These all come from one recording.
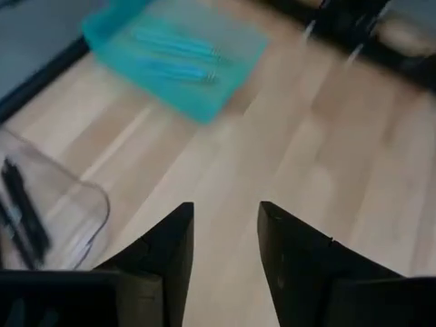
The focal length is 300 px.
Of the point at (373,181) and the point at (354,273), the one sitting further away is the point at (373,181).
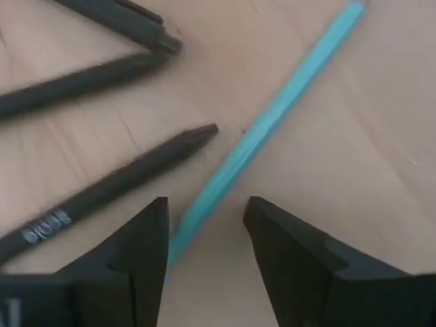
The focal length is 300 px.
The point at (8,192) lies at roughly 9.8 cm from the camera.
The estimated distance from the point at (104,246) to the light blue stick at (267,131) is 6.3 cm.
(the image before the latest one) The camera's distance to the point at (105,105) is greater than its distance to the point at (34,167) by 6.9 cm.
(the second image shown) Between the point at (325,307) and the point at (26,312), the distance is 5.5 cm.
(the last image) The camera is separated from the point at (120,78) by 9.6 cm.
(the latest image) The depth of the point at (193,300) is 10.1 cm.
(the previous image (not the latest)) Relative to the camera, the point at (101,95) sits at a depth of 47.1 cm.
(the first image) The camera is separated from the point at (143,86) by 48.7 cm.
